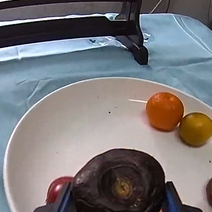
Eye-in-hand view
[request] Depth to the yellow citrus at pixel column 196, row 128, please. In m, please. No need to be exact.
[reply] 0.25
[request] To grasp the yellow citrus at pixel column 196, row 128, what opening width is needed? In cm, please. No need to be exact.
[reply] 4
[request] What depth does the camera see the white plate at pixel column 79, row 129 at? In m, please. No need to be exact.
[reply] 0.26
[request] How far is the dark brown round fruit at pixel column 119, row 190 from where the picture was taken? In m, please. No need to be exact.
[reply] 0.11
